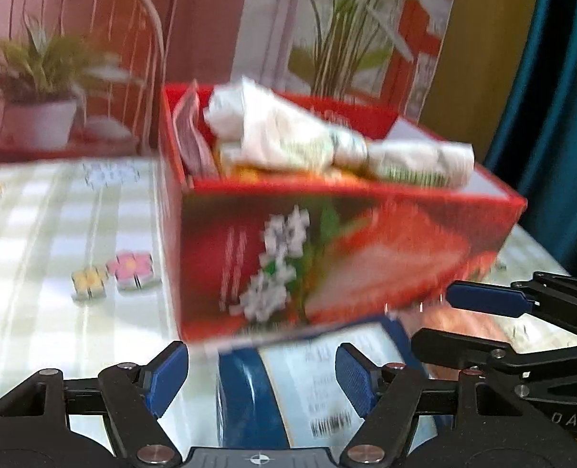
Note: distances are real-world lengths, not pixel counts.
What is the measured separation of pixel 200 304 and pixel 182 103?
0.19 meters

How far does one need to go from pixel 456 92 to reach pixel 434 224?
57.0 cm

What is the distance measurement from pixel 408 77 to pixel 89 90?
55.9 cm

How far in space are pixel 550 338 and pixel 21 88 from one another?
2.728ft

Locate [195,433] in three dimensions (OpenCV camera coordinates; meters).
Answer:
(-0.057, 0.125, 0.194)

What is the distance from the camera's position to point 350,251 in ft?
0.76

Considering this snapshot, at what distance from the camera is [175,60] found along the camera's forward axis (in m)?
0.49

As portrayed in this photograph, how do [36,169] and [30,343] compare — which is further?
[36,169]

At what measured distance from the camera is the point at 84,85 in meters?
0.47

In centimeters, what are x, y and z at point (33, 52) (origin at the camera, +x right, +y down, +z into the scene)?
(-38.9, -29.9, 40.1)

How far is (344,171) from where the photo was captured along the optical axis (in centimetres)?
29.0

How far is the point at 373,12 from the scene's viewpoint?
0.51 meters

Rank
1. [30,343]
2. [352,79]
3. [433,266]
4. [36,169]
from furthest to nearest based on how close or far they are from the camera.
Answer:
1. [352,79]
2. [36,169]
3. [433,266]
4. [30,343]

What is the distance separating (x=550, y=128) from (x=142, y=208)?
788 millimetres

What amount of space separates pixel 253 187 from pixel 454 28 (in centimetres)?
64.8

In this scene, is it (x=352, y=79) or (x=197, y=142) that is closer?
(x=197, y=142)

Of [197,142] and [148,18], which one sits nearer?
[197,142]

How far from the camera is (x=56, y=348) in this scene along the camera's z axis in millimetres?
212

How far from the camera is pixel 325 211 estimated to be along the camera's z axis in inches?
8.08

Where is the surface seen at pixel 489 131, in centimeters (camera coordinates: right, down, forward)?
(48.9, -25.5, 74.7)

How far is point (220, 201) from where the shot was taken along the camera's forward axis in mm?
178

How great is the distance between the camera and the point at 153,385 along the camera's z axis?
87 millimetres

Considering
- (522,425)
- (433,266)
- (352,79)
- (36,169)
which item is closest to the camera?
(522,425)
